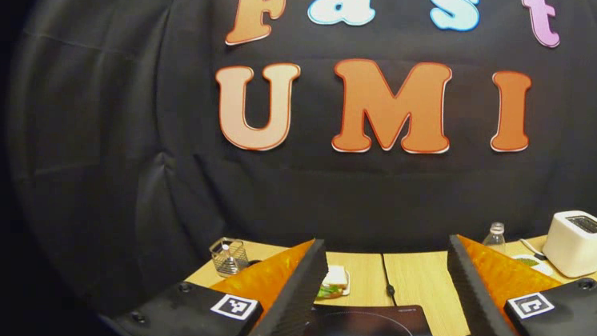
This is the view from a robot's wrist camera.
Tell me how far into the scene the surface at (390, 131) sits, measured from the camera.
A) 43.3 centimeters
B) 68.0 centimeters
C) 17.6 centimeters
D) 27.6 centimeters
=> B) 68.0 centimeters
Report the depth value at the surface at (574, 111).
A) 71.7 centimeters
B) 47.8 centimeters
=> B) 47.8 centimeters
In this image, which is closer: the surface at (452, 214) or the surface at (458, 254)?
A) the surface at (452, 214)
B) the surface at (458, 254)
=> B) the surface at (458, 254)
